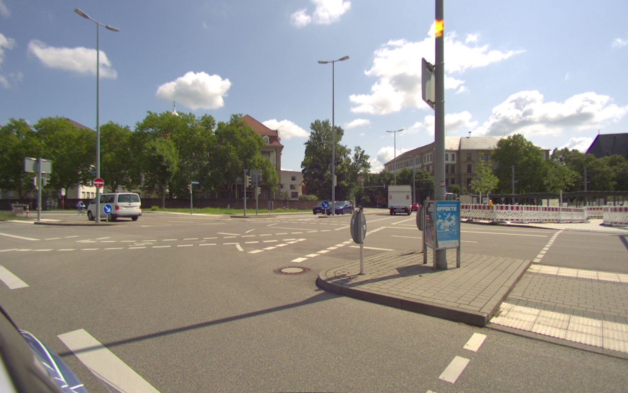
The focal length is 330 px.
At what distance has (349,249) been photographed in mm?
9909

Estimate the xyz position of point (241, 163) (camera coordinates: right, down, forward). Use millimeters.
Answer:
(-13396, -6192, 64449)

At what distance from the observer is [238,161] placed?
6470 centimetres

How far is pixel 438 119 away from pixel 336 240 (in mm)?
6678

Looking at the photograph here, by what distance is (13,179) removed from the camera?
204 feet

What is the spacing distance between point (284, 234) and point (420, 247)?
19.7ft

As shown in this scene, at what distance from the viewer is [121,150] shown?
62.8 meters

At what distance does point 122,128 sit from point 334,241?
6360cm

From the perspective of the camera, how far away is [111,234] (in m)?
15.1

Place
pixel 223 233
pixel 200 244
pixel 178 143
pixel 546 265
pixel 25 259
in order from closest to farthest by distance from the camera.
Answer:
pixel 546 265, pixel 25 259, pixel 200 244, pixel 223 233, pixel 178 143

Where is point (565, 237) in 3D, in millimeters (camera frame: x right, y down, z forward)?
(9363, 1498, 11914)

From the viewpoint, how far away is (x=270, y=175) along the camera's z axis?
67.7m

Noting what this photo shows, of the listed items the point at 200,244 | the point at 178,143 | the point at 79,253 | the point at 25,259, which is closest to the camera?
the point at 25,259

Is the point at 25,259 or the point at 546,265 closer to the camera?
the point at 546,265

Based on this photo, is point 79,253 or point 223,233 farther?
point 223,233

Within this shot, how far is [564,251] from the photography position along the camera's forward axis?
886 centimetres

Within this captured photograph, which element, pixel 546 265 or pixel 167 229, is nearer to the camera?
pixel 546 265

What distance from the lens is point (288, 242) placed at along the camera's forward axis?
1141cm

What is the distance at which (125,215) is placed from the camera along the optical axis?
2172 cm

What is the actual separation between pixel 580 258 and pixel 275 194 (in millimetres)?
62341

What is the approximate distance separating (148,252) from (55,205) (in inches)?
2898

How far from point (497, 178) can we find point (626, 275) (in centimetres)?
3201

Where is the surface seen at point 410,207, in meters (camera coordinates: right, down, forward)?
(9.82, 1.17, 31.72)
